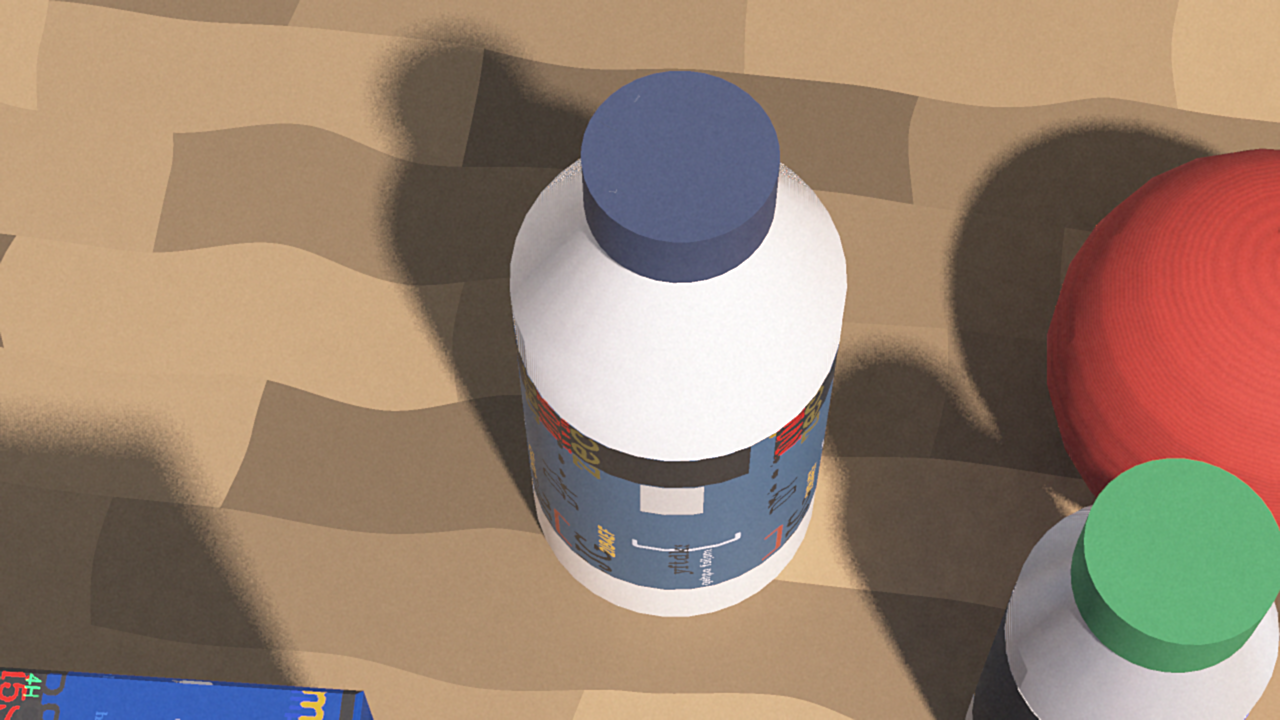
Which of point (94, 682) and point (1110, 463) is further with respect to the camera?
point (1110, 463)

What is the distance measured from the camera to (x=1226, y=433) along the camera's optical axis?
1.354ft

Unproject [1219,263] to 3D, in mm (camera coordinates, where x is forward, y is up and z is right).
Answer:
(416, 17, 100)

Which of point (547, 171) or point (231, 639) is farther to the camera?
point (547, 171)

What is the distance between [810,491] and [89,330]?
15.4cm

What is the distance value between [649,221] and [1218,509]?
0.317 ft

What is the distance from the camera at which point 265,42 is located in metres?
0.522

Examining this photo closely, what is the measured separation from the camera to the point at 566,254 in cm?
38.0

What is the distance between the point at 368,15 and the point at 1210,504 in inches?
9.36

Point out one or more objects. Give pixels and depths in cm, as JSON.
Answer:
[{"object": "bottle", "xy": [676, 348], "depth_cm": 37.6}]

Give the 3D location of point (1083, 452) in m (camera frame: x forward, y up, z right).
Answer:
(0.439, -0.017, 0.081)

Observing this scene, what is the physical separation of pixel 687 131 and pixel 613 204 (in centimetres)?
1.7

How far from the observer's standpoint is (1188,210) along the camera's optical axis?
1.397ft

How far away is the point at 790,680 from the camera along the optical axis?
18.04 inches

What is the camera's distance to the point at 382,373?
48.7cm

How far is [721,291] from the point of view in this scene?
37.1 cm

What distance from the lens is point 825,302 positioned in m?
0.389

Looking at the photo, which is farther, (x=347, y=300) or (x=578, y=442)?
(x=347, y=300)
